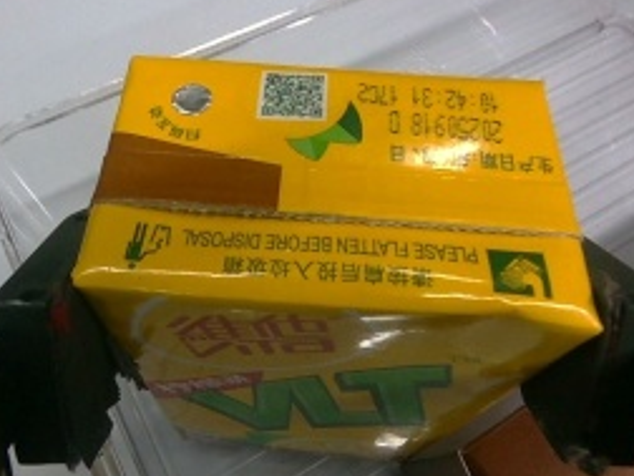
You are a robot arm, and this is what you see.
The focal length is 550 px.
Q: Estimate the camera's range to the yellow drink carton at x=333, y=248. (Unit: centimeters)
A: Maybe 7.3 centimeters.
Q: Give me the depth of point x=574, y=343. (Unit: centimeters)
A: The depth is 7.7 centimeters.
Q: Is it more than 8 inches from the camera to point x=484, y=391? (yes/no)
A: No
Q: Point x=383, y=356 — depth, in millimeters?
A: Looks like 83 millimeters.
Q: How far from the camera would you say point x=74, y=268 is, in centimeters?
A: That's 7.0 centimeters.
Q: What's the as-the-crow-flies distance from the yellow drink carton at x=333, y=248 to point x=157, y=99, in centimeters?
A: It's about 3.5 centimeters.
